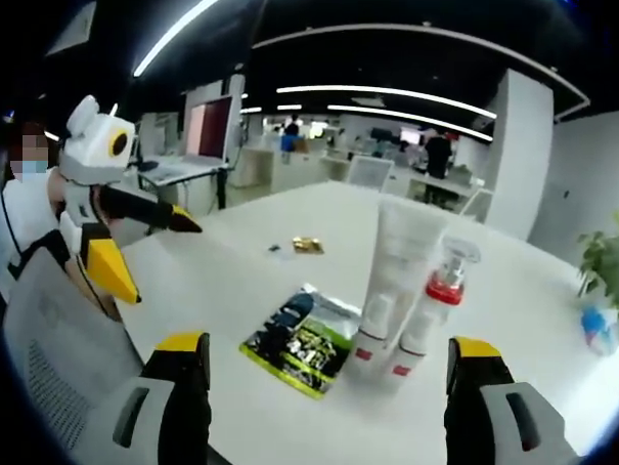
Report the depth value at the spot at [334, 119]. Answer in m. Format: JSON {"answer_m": 4.46}
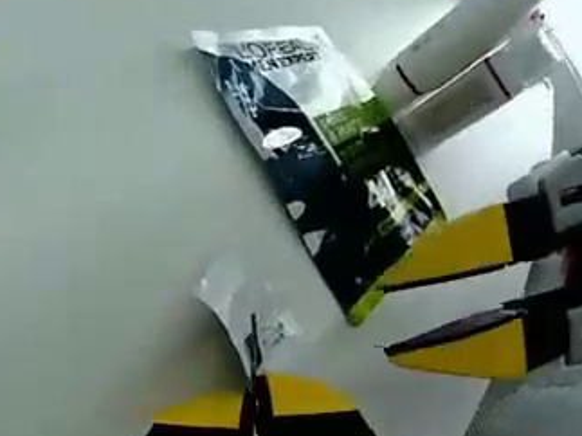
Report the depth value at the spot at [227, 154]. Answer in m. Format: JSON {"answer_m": 0.16}
